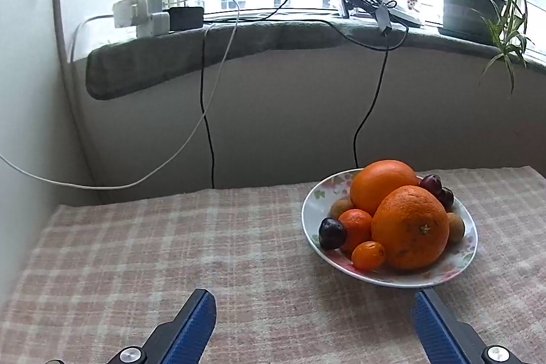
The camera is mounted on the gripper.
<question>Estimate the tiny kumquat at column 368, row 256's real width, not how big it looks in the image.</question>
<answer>28 mm</answer>
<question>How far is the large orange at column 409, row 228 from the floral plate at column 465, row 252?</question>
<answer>76 mm</answer>
